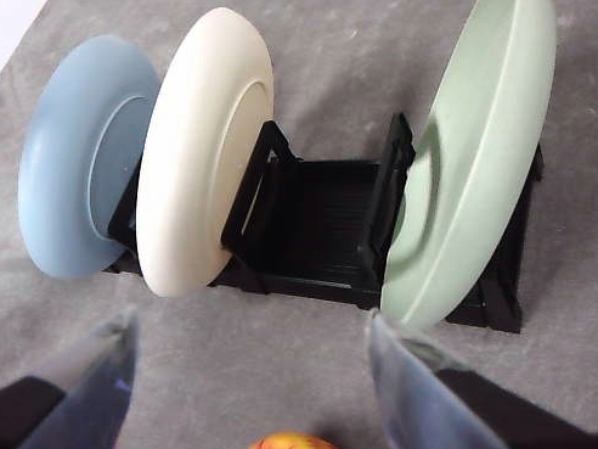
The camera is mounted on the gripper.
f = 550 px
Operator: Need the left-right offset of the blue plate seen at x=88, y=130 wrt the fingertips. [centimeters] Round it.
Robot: 12 cm left to line up with the blue plate seen at x=88, y=130.
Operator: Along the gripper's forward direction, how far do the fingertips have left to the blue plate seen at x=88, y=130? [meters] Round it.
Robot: That'd be 0.27 m.
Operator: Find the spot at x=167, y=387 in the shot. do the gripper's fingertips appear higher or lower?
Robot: In the shot, the gripper's fingertips appear higher than the spot at x=167, y=387.
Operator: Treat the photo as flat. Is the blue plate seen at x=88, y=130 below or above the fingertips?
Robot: The blue plate seen at x=88, y=130 appears above the fingertips in the photo.
